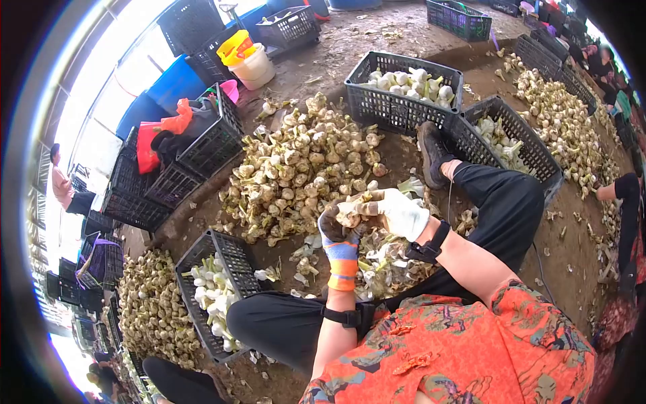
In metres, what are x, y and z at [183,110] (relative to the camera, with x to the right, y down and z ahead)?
(-0.718, -0.452, 0.647)

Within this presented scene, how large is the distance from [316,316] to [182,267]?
2.045ft

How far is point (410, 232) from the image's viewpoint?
1.161 feet

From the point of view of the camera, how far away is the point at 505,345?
0.436ft

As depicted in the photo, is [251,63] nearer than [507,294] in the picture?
No

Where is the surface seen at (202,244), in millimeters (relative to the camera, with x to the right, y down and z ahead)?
(-517, 127, 629)

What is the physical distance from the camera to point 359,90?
0.69 meters

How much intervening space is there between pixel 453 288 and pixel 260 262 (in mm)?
692

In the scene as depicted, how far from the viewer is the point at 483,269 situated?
0.29 meters

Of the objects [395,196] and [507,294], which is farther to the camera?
[395,196]

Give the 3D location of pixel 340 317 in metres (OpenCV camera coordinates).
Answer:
(-0.005, 0.203, 0.359)

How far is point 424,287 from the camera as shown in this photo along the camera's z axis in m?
0.41

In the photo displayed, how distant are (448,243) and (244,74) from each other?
1.21 m

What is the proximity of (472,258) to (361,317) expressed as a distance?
0.25 meters

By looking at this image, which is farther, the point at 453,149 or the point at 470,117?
the point at 453,149

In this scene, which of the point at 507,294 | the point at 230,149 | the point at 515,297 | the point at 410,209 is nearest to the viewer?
the point at 515,297

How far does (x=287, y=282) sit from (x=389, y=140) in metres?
0.70

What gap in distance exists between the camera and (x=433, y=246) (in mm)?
341

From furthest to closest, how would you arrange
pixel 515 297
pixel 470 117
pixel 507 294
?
pixel 470 117, pixel 507 294, pixel 515 297

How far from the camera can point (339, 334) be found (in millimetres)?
346

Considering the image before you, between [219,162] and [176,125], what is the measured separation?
32.3cm

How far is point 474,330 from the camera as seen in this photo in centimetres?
18.4

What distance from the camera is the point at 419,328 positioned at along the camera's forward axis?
26.1cm
